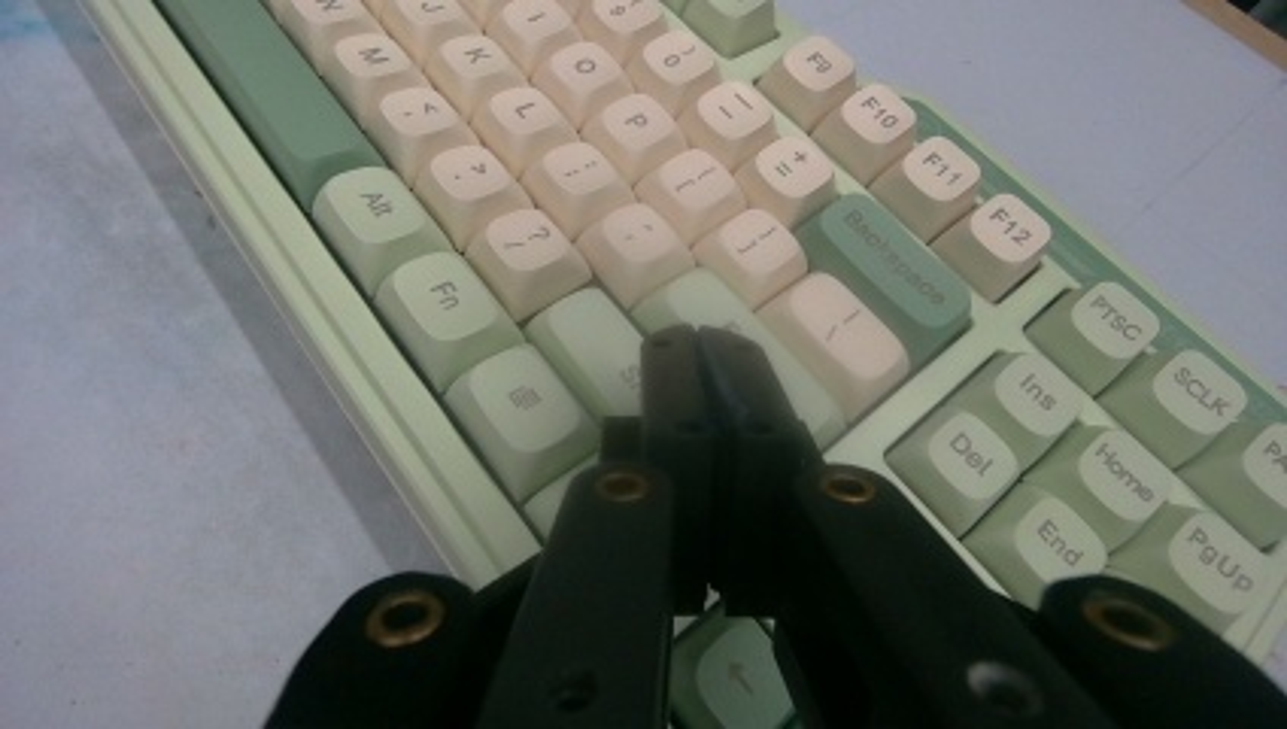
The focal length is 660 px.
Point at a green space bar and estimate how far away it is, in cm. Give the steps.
Location: (302, 129)
Endpoints: (234, 108), (303, 58)
Size in pixels = √((303 − 234)² + (108 − 58)²) = 85 px
Physical size ≈ 1.7 cm
Depth = focal length × physical size ÷ size in pixels = 660 × 1.7 ÷ 85 = 13.2 cm
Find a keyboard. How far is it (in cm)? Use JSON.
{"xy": [520, 180], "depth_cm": 13.3}
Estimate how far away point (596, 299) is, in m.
0.117
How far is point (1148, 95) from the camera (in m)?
0.253
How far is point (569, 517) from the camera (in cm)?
6.8
